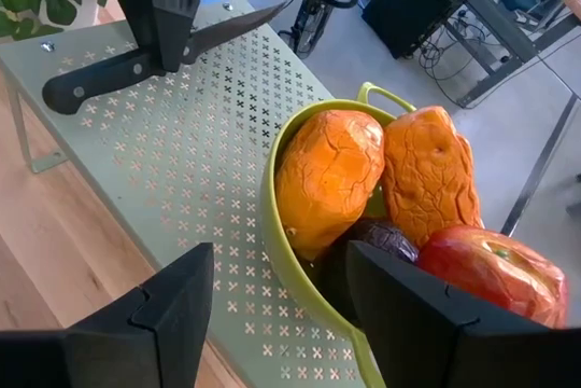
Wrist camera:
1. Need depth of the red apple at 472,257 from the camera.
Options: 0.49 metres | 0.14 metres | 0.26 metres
0.14 metres
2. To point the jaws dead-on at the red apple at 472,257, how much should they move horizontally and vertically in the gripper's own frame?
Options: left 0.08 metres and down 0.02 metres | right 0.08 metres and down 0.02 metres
right 0.08 metres and down 0.02 metres
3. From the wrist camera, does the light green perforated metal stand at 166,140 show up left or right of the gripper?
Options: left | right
left
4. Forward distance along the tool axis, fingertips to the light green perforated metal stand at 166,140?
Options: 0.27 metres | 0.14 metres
0.14 metres
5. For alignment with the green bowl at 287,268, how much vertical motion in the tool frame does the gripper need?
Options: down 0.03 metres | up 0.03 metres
down 0.03 metres
